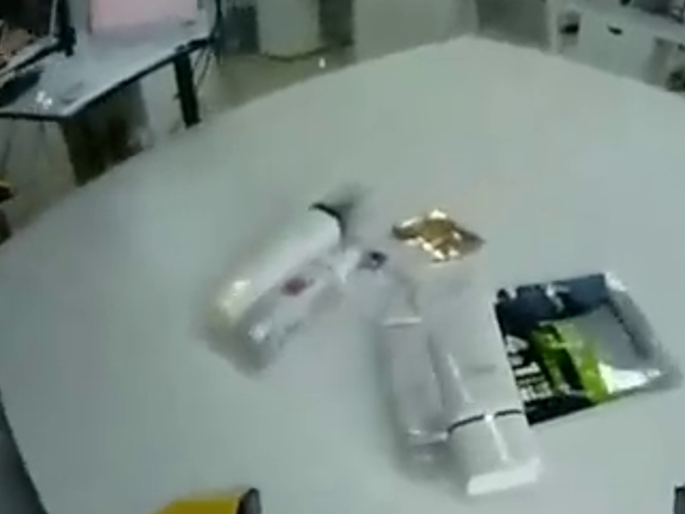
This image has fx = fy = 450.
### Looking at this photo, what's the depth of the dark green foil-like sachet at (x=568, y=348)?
10.9 inches

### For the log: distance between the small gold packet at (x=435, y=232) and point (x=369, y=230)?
2.4 inches

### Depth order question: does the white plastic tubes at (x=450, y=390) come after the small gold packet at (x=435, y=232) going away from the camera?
nope

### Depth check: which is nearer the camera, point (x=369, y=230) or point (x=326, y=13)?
point (x=369, y=230)

